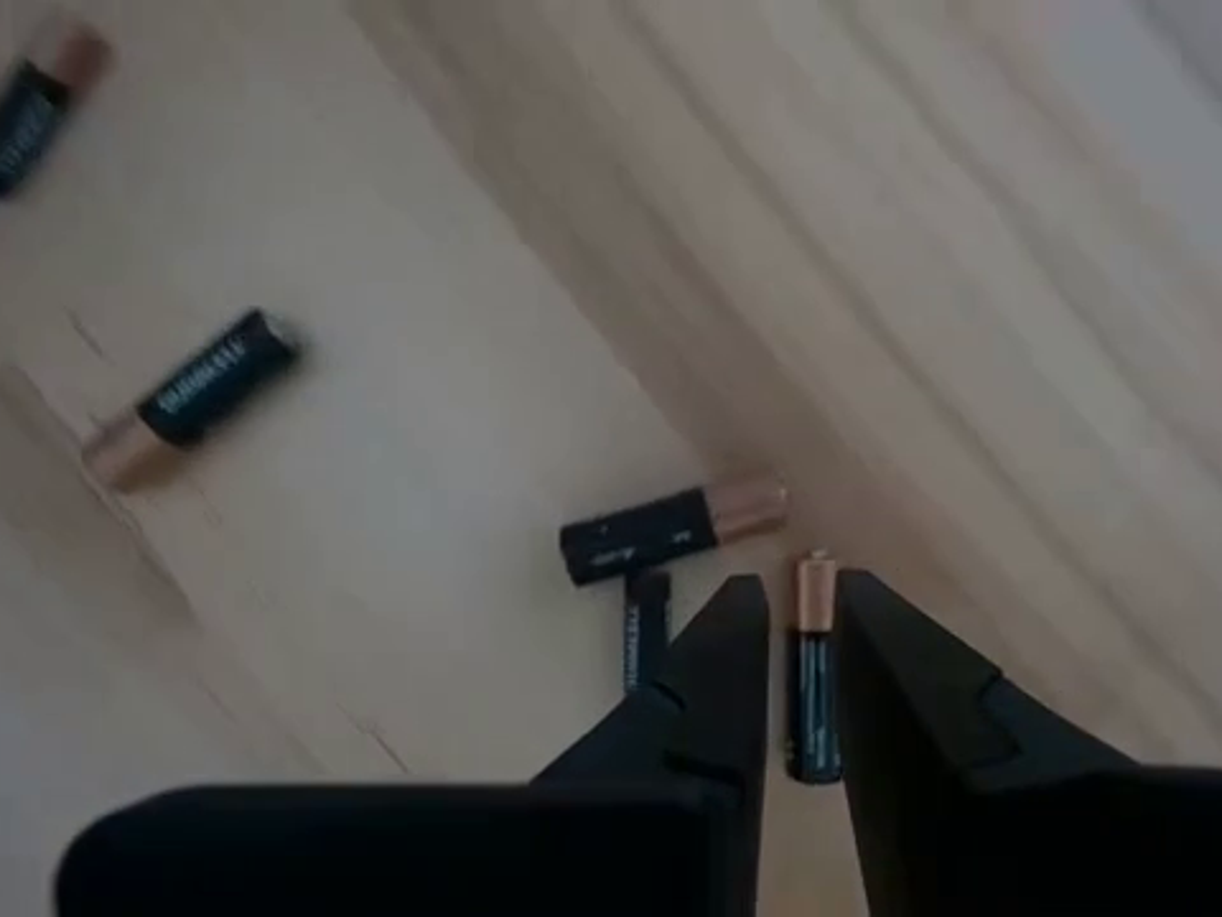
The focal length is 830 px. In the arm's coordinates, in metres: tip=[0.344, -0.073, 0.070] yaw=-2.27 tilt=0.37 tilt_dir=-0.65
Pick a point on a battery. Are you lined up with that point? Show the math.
Battery: pixel (808, 668)
Where the gripper would land: (752, 552)
Offset right in the picture ~ 0.011 m
Offset up in the picture ~ -0.024 m
Picture right, in the arm's axes = (cos(yaw), sin(yaw)) = (cos(-2.27), sin(-2.27)) = (-0.644, -0.765)
Picture up, in the arm's axes = (-sin(yaw), cos(yaw)) = (0.765, -0.644)
Move = offset right * picture right + offset up * picture up = 0.011 * (-0.644, -0.765) + (-0.024) * (0.765, -0.644) = (-0.025, 0.007) m
Goal = tip + move = (0.344, -0.073) + (-0.025, 0.007) = (0.319, -0.066) m
Distance to move = sqrt((-0.025)**2 + 0.007**2) = 0.026 m
Lined up (within 0.02 m)? 0.026 >= 0.02, so no
